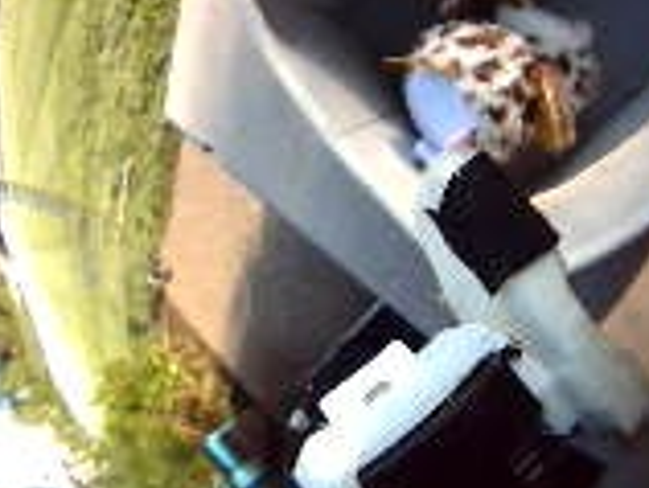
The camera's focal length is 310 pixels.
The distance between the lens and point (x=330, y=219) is 15.4in.
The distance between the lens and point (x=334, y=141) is 6.4in.
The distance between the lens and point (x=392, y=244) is 14.2in.
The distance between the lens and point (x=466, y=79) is 5.6in.
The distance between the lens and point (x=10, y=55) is 98.5in.
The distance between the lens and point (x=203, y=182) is 52.4in.
